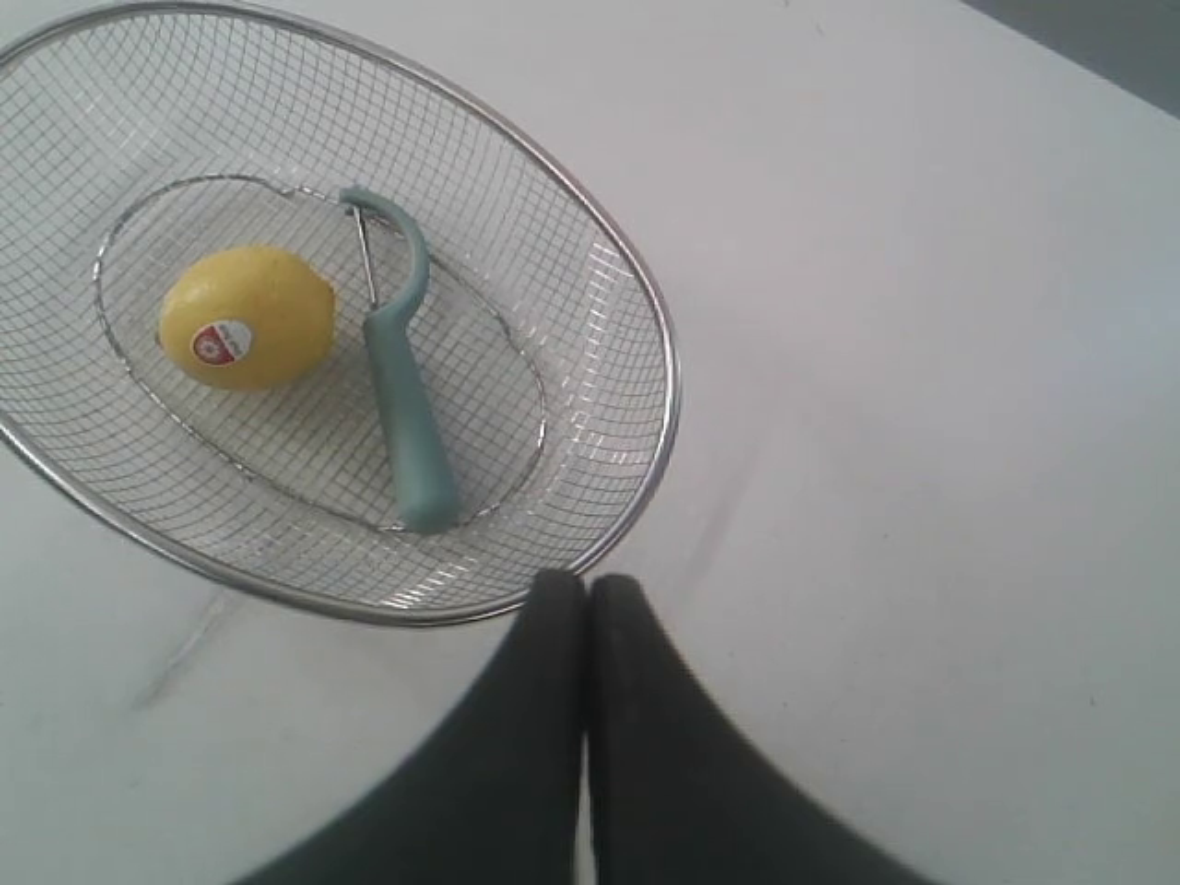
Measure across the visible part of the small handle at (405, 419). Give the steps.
Real span ≈ 1.9 cm
Opposite edges: (382, 424), (431, 415)
Span in pixels = √((431 − 382)² + (424 − 415)²) = 50 px
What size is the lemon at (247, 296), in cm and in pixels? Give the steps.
Real span ≈ 5.4 cm
Opposite edges: (247, 246), (247, 388)
Span in pixels = 388 − 246 = 142 px
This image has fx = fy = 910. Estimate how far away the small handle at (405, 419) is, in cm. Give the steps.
Distance = focal length × real span / span in pixels = 910 × 1.9 / 50 = 34.6 cm
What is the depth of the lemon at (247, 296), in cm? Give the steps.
Distance = focal length × real span / span in pixels = 910 × 5.4 / 142 = 34.6 cm
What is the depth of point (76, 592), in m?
0.365
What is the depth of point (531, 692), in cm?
8.6
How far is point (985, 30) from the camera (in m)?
0.508
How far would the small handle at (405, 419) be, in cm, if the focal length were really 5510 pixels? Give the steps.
Distance = focal length × real span / span in pixels = 5510 × 1.9 / 50 = 209.4 cm
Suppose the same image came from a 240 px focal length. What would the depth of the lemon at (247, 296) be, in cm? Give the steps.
Distance = focal length × real span / span in pixels = 240 × 5.4 / 142 = 9.1 cm
